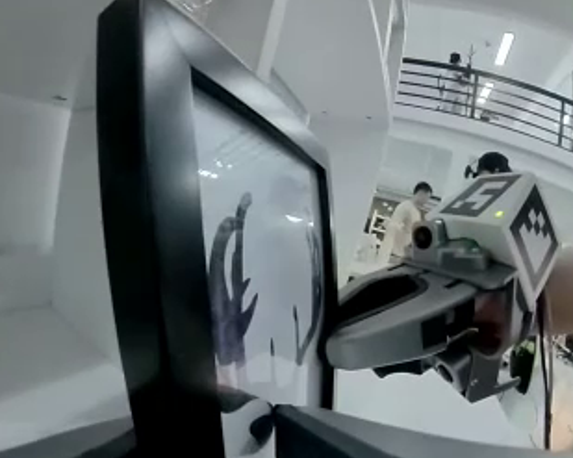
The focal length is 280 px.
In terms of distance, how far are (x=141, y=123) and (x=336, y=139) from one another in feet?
2.78

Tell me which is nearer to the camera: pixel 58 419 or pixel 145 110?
pixel 145 110

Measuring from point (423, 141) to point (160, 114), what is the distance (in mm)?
4432

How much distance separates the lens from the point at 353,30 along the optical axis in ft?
1.41

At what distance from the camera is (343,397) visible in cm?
30.6

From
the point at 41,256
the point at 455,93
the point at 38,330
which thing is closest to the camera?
the point at 38,330

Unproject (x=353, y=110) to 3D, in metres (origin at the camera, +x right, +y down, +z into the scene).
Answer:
(0.188, -0.324, 0.768)

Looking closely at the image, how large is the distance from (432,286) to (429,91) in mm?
4917

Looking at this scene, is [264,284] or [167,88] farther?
[264,284]

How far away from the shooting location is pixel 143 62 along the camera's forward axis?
0.06 metres

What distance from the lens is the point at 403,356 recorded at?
0.15 metres

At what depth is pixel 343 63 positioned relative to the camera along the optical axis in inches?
21.45

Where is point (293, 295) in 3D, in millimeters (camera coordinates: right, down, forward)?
(4, 31, 130)

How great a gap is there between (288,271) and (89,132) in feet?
0.76

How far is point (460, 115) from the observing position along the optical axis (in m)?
3.75

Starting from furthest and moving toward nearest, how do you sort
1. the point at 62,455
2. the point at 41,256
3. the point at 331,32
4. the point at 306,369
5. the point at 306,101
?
the point at 306,101, the point at 331,32, the point at 41,256, the point at 306,369, the point at 62,455

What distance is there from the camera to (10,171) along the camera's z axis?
0.20 meters

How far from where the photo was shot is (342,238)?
2.766 feet

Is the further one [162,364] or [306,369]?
[306,369]

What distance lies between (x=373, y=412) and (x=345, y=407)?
4.0cm

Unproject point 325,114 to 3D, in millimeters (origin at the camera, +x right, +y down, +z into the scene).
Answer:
(124, -347, 850)

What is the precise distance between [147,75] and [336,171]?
82.1 cm

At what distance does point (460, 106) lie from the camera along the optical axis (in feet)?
12.94
